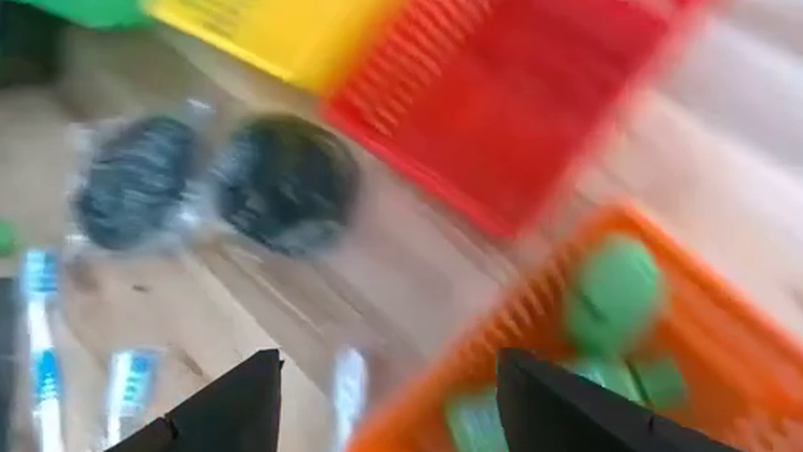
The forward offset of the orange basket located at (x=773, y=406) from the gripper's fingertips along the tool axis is 8.3 cm.
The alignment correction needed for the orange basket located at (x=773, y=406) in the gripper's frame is 15.7 cm to the right and 6.6 cm down.
